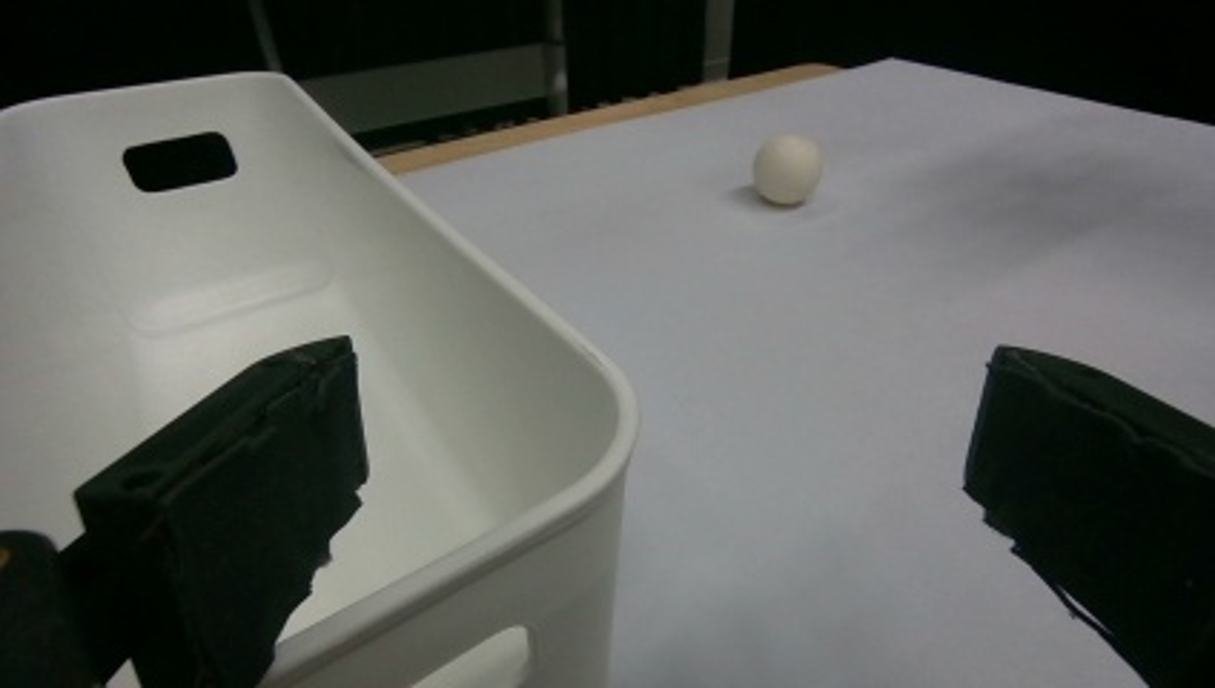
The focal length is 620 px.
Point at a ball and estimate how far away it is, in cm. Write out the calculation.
Position in the image: (789, 167)
Edge pixels: (789, 136), (789, 204)
Size in the image = 204 - 136 = 68 px
Actual size ≈ 3.9 cm
Distance = focal length * actual size / size in the image = 620 * 3.9 / 68 = 35.6 cm
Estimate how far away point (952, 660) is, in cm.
16.0
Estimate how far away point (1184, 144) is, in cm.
44.8
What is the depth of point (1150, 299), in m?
0.292
